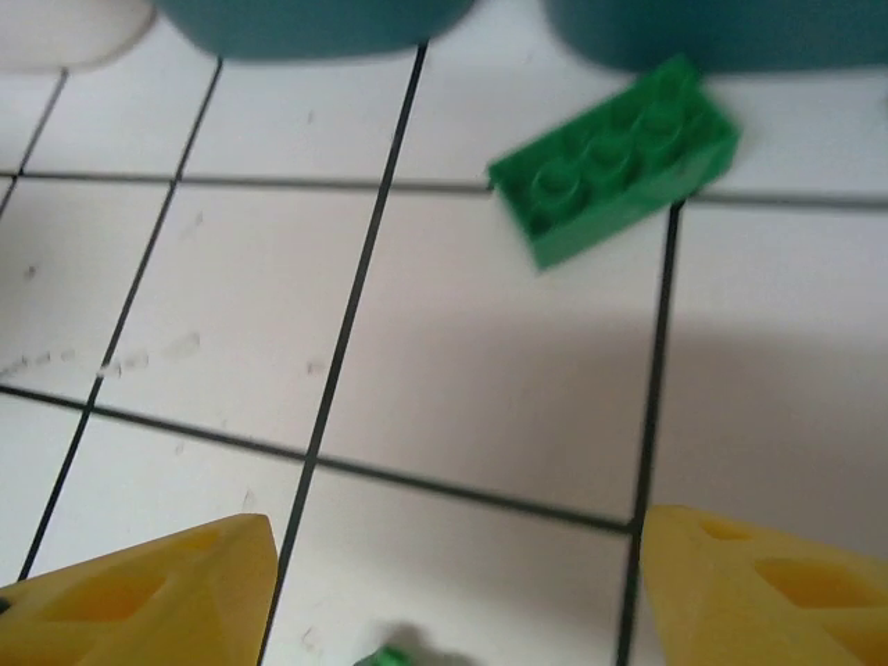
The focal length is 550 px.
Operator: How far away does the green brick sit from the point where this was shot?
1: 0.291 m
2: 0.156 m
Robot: 2
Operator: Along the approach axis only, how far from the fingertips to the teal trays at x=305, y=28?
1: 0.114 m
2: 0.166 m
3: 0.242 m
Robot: 2
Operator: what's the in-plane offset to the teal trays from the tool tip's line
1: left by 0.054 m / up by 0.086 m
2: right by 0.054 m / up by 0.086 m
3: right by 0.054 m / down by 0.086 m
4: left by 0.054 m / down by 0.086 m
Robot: 1
